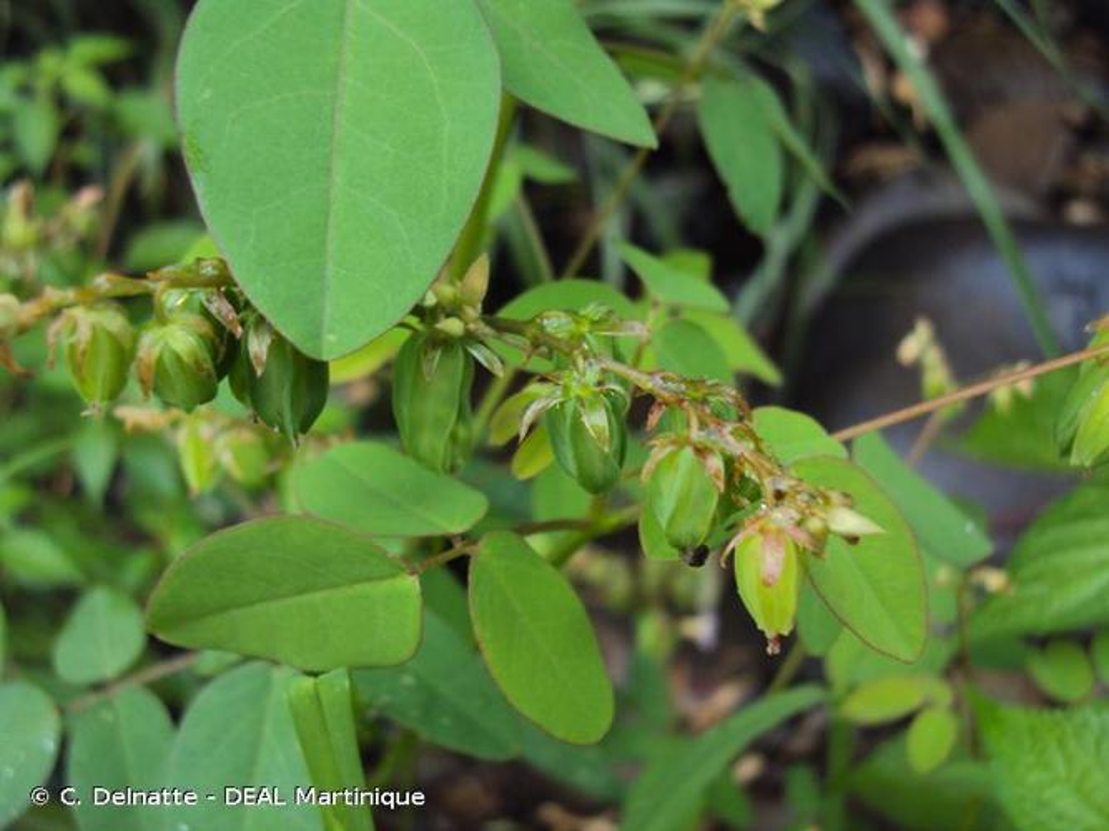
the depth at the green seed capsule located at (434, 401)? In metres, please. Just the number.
0.132

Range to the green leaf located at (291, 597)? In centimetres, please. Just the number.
13.2

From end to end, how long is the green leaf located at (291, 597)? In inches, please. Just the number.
0.7

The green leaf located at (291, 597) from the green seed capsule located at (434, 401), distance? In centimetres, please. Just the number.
1.7

